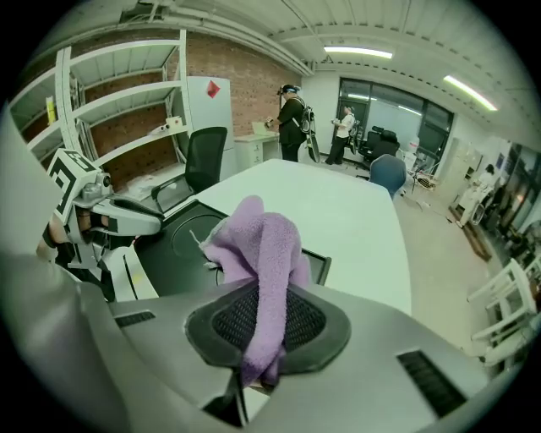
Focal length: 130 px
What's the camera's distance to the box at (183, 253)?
21.8 cm
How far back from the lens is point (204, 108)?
99.9 cm
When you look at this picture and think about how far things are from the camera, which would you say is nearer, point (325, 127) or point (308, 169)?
point (308, 169)
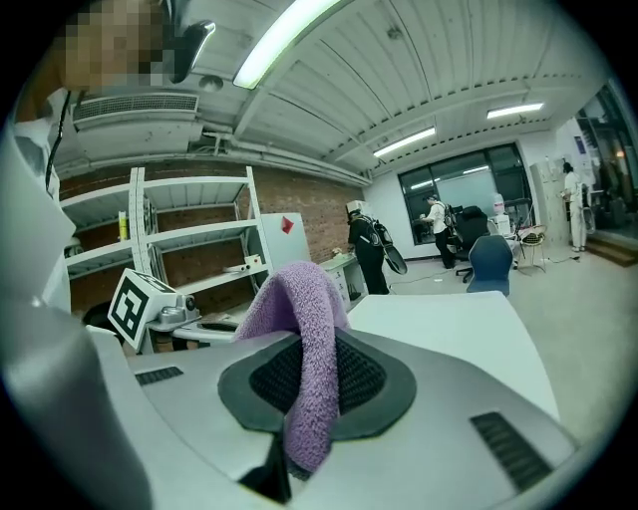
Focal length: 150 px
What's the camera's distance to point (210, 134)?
119.0 cm
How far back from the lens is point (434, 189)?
344.9 cm
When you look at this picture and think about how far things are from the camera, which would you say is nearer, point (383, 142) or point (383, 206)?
point (383, 142)
